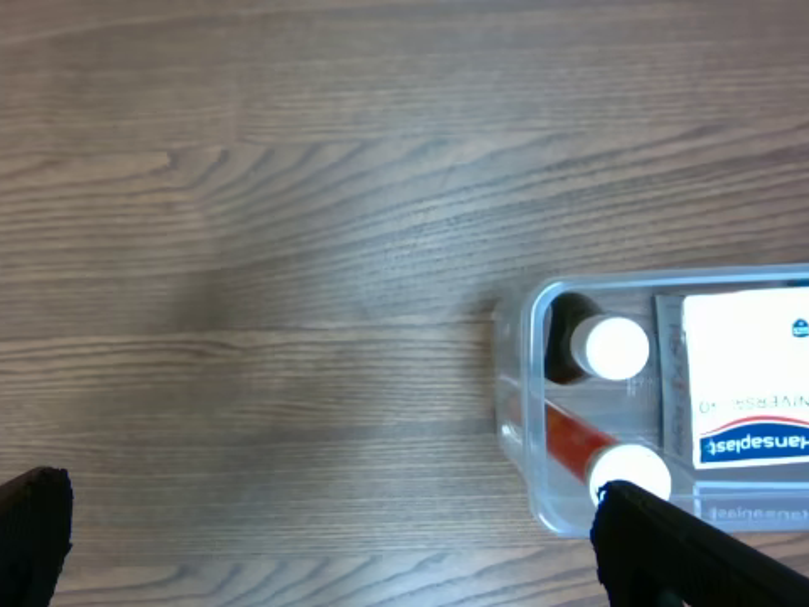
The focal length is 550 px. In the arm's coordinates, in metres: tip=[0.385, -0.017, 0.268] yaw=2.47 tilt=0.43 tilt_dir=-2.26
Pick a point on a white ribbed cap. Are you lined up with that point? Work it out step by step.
White ribbed cap: pixel (610, 346)
Spot straight below the gripper: (326, 345)
Offset right in the picture ~ 0.133 m
Offset up in the picture ~ 0.013 m
Picture right, in the arm's axes = (cos(yaw), sin(yaw)) = (cos(2.47), sin(2.47)) = (-0.783, 0.622)
Picture up, in the arm's axes = (-sin(yaw), cos(yaw)) = (-0.622, -0.783)
Move = offset right * picture right + offset up * picture up = 0.133 * (-0.783, 0.622) + 0.013 * (-0.622, -0.783) = (-0.112, 0.073) m
Target = tip + move = (0.385, -0.017) + (-0.112, 0.073) = (0.273, 0.056) m
Distance to move = sqrt((-0.112)**2 + 0.073**2) = 0.134 m
Lined up (within 0.02 m)? 0.134 >= 0.02, so no
